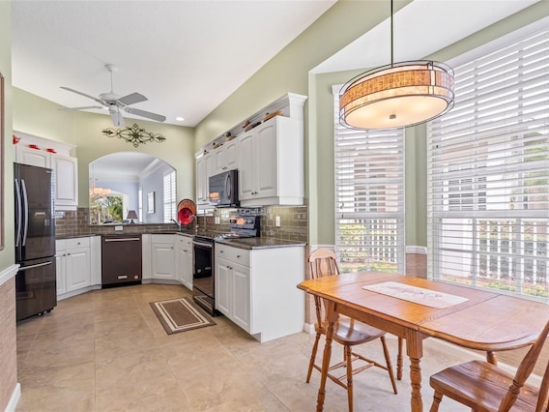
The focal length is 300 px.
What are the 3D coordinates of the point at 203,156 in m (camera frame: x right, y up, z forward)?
(-1.13, 0.79, 4.73)

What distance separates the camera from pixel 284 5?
2603 millimetres

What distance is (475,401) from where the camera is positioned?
50.3 inches

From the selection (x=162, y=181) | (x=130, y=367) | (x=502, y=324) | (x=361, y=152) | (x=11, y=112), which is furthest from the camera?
(x=162, y=181)

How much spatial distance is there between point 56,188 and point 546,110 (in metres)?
5.45

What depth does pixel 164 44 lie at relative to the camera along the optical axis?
10.1ft

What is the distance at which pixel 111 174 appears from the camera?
5.26 m

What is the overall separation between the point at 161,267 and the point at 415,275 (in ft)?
13.1

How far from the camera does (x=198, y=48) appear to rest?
10.5 ft

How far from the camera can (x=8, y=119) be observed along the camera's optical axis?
1894mm

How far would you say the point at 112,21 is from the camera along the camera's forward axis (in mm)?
2700

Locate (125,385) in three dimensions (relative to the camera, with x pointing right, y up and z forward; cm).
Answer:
(-108, -130, 213)

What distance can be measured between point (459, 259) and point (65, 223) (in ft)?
17.5

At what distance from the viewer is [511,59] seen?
2.28 meters

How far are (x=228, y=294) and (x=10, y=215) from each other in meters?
1.95

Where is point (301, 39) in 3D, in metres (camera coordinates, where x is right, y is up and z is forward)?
(0.27, 1.72, 3.09)

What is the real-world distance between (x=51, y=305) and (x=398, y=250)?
4.05 m

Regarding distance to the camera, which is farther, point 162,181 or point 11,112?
point 162,181

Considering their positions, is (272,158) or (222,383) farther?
(272,158)

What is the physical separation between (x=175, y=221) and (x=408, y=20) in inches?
188

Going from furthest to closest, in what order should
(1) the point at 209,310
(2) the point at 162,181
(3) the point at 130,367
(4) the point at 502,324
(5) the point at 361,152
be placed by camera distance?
1. (2) the point at 162,181
2. (1) the point at 209,310
3. (5) the point at 361,152
4. (3) the point at 130,367
5. (4) the point at 502,324

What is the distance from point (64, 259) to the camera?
423cm

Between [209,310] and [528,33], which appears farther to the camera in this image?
[209,310]
